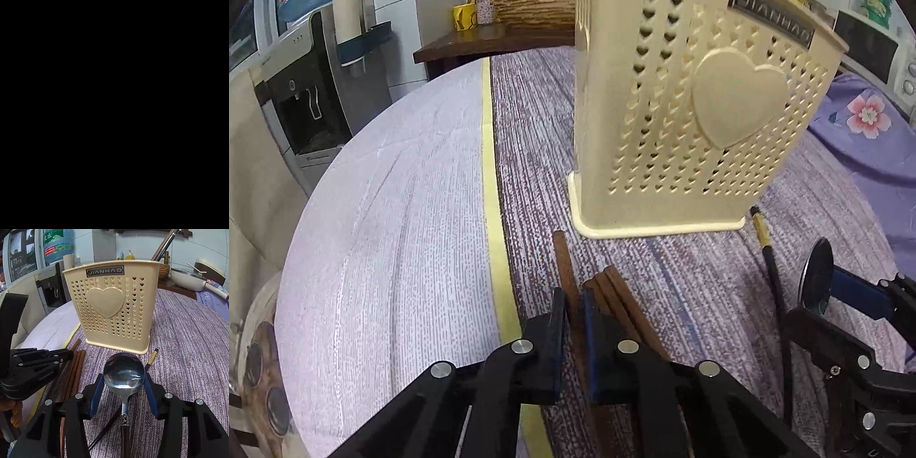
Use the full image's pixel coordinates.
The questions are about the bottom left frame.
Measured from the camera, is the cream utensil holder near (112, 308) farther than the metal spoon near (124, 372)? Yes
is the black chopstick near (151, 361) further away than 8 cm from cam Yes
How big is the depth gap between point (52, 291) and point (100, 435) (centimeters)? 67.3
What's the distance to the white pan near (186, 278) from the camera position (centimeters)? 46.7
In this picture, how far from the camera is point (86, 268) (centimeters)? 11.4
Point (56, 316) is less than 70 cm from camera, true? Yes
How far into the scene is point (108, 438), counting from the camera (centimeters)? 9.7
